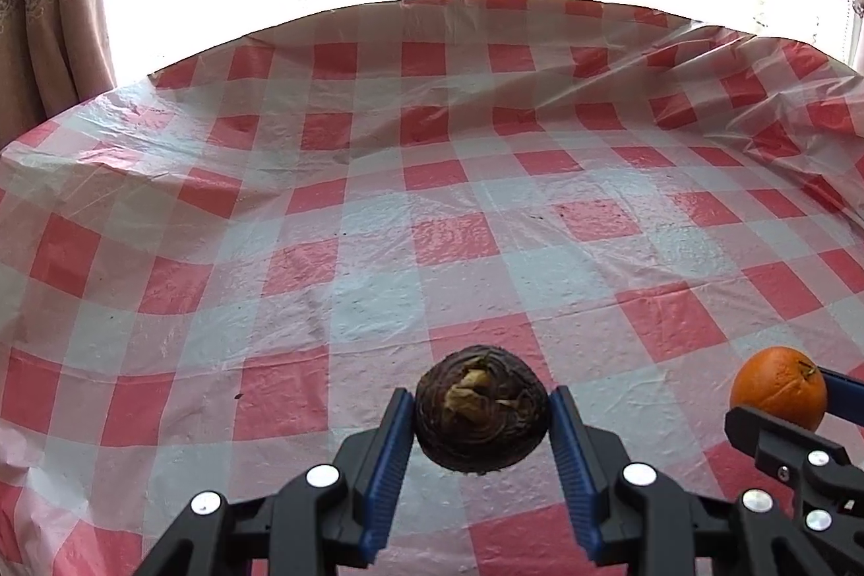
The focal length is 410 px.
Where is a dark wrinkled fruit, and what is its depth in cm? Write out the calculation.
Pixel: (483, 411)
Edge pixels: (416, 430), (544, 388)
Size in the image = √((544 - 416)² + (430 - 388)²) = 135 px
Real size ≈ 3.9 cm
Depth = focal length · real size / size in the image = 410 · 3.9 / 135 = 11.8 cm
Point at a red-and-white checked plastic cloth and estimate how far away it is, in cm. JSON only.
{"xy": [245, 244], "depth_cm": 30.0}
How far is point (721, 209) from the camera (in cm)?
32.2
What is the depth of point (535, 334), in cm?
22.2
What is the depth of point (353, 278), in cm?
26.1
